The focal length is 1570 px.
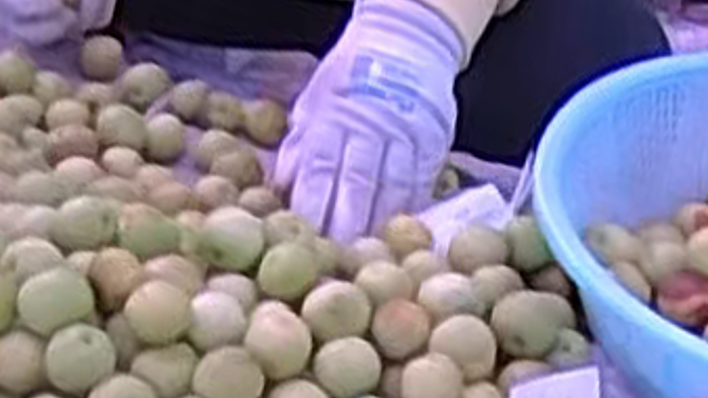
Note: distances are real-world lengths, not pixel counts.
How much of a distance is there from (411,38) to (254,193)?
5.51 inches

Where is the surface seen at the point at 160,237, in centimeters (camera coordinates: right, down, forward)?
(-9.8, 2.0, 80.7)

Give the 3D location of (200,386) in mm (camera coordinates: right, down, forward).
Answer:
(-72, 88, 739)

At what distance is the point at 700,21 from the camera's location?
2119 millimetres

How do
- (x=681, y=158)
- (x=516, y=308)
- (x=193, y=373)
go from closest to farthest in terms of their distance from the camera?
(x=193, y=373), (x=516, y=308), (x=681, y=158)

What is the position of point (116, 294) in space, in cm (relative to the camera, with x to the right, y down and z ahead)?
(-11.5, 4.6, 77.3)

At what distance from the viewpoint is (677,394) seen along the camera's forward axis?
0.770 meters

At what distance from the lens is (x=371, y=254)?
841 mm

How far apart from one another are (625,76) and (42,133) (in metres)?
0.397

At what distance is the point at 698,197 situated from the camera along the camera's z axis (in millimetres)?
945

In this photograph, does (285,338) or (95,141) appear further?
(95,141)

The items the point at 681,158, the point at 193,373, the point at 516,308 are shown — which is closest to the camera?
the point at 193,373

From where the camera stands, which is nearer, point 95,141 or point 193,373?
point 193,373

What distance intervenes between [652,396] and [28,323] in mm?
318

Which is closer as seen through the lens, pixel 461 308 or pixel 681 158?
pixel 461 308

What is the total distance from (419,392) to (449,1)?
33.2 cm

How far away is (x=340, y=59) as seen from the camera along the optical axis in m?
0.977

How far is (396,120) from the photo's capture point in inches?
37.30

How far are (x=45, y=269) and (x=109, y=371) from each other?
69 millimetres

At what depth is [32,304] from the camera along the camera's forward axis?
748 millimetres

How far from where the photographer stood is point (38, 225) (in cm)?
82.6

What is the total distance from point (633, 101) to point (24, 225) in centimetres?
35.6

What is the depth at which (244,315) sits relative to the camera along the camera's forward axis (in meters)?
0.783
